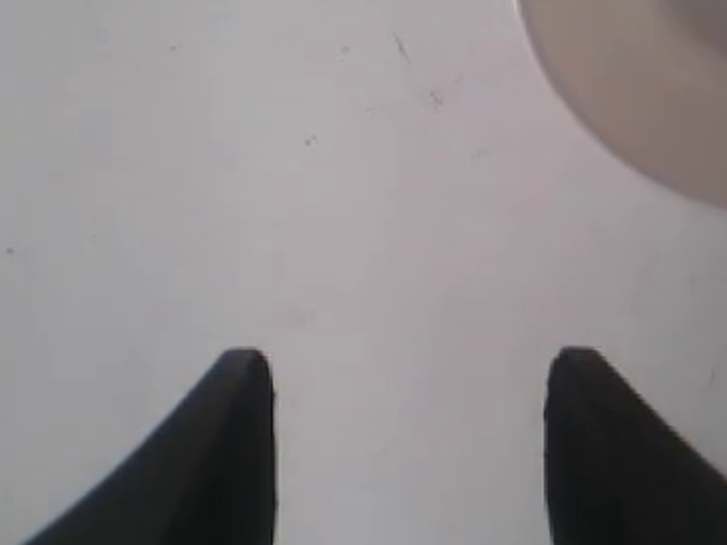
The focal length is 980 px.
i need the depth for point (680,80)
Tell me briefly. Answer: The camera is separated from point (680,80) by 232 millimeters.
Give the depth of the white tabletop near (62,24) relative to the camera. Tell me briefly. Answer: The white tabletop near (62,24) has a depth from the camera of 269 millimeters.
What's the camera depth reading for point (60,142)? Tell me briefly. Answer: Point (60,142) is at a depth of 274 millimeters.
